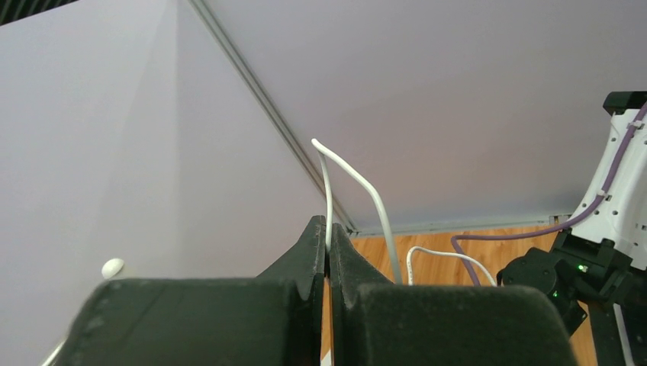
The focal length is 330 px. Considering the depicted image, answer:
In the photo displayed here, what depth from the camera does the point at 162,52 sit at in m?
0.774

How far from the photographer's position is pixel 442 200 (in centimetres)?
100.4

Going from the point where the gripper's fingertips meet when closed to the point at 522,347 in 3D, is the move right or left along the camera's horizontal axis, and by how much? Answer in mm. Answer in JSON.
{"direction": "right", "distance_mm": 19}

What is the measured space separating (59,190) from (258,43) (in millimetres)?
574

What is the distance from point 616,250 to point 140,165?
2.675ft

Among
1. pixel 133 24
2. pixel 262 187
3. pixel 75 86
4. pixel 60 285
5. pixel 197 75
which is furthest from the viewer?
pixel 262 187

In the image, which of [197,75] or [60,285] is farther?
[197,75]

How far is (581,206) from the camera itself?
1.414ft

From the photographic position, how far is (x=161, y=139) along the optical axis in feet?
2.434

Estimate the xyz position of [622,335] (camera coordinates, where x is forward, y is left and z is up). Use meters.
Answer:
(0.571, -0.514, -0.260)

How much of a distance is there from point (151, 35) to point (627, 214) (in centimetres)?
93.8

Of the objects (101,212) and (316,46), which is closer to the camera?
(101,212)

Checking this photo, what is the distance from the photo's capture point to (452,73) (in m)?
0.747

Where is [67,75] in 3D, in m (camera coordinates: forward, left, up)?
(0.617, 0.497, 0.210)

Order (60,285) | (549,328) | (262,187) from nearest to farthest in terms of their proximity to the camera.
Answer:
(549,328), (60,285), (262,187)

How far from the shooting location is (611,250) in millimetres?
385

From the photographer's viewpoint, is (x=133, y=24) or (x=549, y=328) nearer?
(x=549, y=328)

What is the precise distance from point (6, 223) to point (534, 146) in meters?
1.058

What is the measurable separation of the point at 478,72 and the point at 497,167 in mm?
267

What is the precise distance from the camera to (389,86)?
825 millimetres

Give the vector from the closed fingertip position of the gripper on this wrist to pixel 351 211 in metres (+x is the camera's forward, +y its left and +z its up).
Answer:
(1.049, -0.080, -0.073)

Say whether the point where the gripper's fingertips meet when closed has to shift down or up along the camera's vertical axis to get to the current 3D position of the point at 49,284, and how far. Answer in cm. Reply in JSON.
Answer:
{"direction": "down", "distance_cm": 14.7}

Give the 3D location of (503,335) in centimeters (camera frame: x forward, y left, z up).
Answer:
(3.1, -1.7, -1.4)

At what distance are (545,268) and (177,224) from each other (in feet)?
2.286

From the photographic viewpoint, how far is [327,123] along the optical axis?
97.3 cm

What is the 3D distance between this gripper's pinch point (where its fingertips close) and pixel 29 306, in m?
0.642

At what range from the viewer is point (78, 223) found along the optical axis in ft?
1.961
